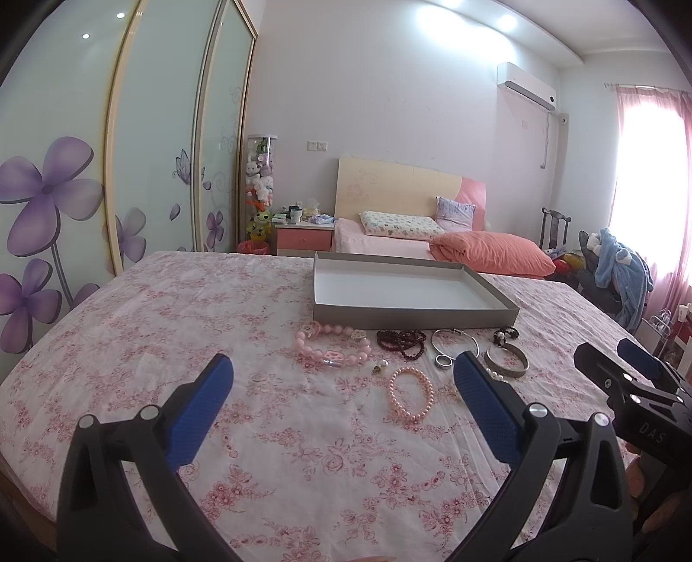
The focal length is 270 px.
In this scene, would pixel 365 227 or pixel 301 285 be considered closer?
pixel 301 285

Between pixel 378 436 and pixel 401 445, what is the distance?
0.068ft

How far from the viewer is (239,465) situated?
0.497 ft

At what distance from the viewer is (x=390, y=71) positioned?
182.8 cm

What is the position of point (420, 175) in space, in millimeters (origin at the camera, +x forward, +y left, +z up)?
(2198, -682, 959)

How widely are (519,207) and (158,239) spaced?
10.642 feet

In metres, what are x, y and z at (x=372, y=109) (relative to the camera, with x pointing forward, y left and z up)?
(1.978, -0.244, 1.524)

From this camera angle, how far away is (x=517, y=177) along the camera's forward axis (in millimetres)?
2298

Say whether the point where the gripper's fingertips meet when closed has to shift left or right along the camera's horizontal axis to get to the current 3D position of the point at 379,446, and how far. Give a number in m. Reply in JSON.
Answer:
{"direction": "right", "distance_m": 0.028}

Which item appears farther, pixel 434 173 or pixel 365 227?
pixel 434 173

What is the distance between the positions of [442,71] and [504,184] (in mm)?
1346

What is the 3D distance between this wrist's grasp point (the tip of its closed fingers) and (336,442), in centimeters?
10.9

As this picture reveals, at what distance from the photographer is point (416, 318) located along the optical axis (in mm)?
338

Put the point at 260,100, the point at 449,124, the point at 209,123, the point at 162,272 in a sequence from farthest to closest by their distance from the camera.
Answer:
the point at 449,124
the point at 260,100
the point at 209,123
the point at 162,272

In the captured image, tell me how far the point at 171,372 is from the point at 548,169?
142.28 inches

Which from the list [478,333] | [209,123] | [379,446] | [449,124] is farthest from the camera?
[449,124]

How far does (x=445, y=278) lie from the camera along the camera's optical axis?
20.92 inches

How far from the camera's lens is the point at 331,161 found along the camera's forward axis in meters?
2.145

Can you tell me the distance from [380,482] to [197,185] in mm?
1649

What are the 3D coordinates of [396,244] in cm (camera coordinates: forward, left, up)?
(182.1, -36.2, 26.6)

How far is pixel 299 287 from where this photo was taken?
1.428 feet

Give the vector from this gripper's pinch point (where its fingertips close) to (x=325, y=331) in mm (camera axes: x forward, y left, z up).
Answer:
(198, 24, -27)

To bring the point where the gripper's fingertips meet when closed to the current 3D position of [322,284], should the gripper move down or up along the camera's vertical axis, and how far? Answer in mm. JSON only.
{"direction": "up", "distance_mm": 30}

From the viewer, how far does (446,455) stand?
174 millimetres

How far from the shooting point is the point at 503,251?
1261 mm

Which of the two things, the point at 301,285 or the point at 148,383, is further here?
the point at 301,285

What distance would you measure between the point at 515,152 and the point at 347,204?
1.966m
